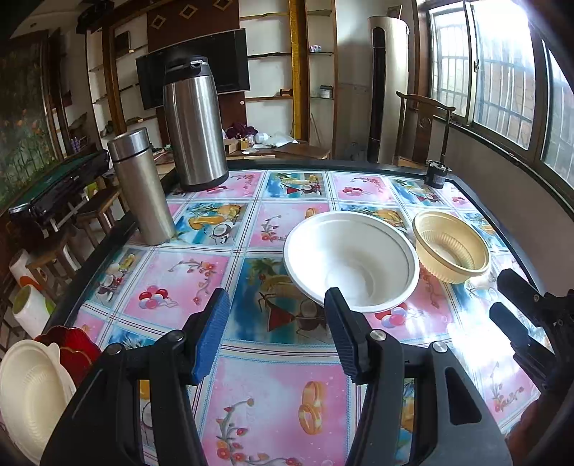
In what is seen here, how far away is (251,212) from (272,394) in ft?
1.002

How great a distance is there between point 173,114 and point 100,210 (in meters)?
1.188

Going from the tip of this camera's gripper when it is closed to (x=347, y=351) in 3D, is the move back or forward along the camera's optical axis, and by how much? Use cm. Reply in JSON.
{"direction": "back", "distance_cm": 5.4}

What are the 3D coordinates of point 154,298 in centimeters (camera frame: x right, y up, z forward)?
(-16.2, -8.5, 25.5)

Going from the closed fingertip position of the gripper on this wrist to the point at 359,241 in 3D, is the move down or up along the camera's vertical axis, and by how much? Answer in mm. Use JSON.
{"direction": "up", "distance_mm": 27}

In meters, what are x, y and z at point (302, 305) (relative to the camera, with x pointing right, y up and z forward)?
(0.030, -0.081, 0.244)

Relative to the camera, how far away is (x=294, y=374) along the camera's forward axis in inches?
7.13

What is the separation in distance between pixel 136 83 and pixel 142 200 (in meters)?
2.737

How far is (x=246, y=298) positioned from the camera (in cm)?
25.6

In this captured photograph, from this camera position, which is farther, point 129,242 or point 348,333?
point 129,242

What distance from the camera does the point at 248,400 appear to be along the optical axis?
6.33 inches

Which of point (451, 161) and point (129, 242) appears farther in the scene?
point (451, 161)

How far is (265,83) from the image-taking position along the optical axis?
74.28 inches

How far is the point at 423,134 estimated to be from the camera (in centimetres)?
121.4

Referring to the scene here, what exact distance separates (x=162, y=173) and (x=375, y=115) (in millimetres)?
2215

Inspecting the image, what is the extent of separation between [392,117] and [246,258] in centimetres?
191.2

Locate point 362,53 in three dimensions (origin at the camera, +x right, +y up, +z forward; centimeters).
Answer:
(86.7, 180.3, 151.6)

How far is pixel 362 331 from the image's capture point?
0.259 ft

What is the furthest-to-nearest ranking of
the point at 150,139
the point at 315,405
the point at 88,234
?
the point at 150,139, the point at 88,234, the point at 315,405

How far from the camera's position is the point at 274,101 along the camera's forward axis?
6.609ft

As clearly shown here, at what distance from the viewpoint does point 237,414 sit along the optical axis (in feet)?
0.491

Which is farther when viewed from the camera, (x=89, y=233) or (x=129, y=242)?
(x=89, y=233)

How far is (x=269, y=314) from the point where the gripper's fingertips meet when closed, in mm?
119

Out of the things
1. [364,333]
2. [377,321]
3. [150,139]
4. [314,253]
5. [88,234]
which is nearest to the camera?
[364,333]

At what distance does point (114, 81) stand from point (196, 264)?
3030 millimetres

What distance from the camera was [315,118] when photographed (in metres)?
2.018

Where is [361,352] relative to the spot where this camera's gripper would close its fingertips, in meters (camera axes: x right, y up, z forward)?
(0.032, -0.008, -0.062)
